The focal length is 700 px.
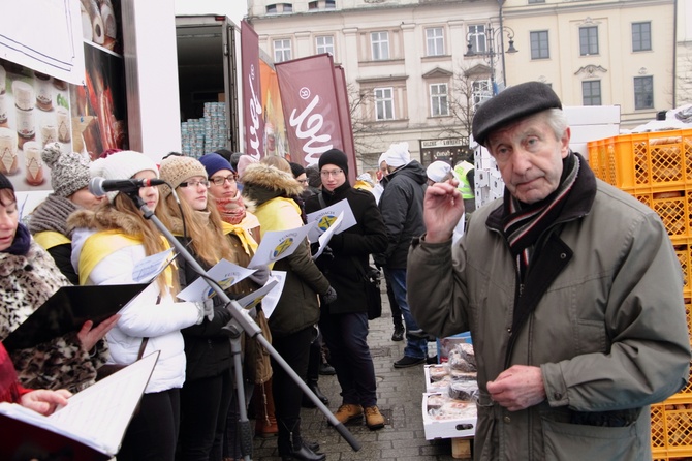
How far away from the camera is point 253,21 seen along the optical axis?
48188mm

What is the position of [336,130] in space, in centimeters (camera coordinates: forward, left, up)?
(980, 14, 140)

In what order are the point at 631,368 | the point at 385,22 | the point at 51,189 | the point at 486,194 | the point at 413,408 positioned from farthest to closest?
the point at 385,22 > the point at 486,194 > the point at 413,408 > the point at 51,189 > the point at 631,368

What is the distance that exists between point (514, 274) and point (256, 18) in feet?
160

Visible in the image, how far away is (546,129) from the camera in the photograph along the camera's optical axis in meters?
2.17

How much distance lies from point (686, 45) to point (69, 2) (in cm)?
5280

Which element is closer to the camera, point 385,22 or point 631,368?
point 631,368

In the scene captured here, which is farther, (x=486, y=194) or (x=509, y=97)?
(x=486, y=194)

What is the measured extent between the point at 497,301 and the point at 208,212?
2.27 m

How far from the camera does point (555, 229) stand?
2135mm

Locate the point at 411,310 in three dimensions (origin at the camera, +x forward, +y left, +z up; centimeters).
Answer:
(248, -23, -28)

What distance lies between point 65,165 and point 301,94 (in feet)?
20.7

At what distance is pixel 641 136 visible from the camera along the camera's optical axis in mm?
3707

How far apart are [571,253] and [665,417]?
7.40 feet

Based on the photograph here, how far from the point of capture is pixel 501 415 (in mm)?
2207

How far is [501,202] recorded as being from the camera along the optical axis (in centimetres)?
242

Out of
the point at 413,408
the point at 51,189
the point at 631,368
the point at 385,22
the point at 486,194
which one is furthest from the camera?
the point at 385,22

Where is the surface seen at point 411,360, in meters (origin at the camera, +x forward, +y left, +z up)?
(7.39, -0.69, -1.37)

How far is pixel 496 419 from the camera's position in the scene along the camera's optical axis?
2.23 metres

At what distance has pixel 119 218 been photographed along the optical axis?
3213 mm

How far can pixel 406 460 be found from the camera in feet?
16.2

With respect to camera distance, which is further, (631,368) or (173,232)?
(173,232)

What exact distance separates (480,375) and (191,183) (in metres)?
2.26
